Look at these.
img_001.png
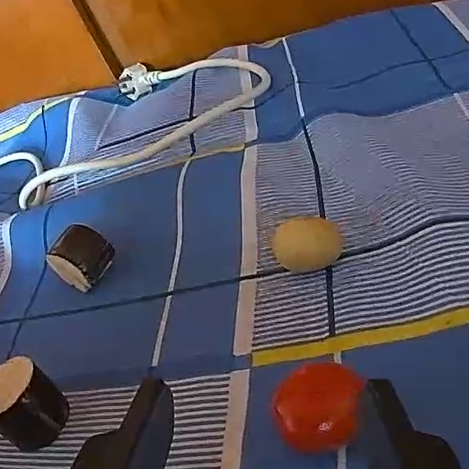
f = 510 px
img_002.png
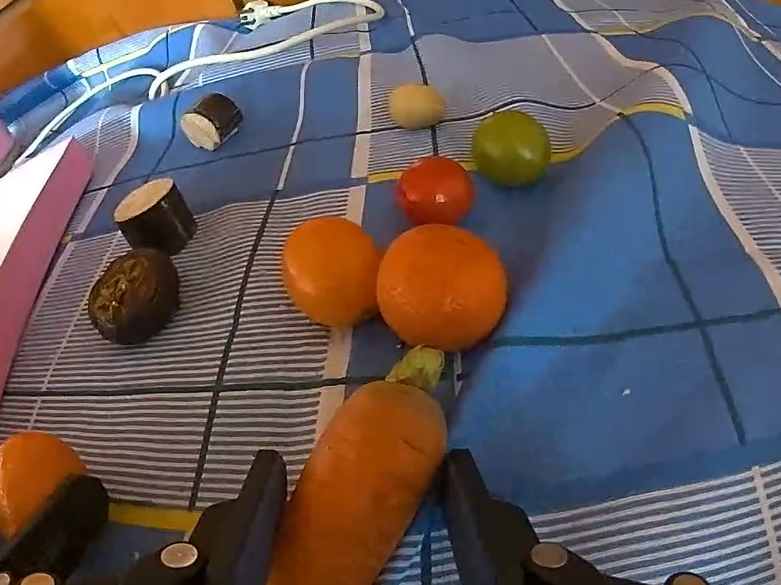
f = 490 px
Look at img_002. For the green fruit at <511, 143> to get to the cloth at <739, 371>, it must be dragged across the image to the right.
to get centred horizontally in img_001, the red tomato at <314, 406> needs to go left.
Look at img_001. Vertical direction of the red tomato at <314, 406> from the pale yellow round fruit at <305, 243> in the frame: down
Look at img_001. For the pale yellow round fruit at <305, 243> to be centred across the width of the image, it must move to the left.
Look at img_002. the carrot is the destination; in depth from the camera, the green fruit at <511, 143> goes closer
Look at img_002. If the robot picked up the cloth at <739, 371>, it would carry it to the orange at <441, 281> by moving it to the left in the frame.
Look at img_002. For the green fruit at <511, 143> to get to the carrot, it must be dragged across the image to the left.
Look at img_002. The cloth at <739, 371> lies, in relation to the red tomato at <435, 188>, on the right side of it in the image.
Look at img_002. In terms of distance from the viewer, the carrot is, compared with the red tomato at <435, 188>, closer.
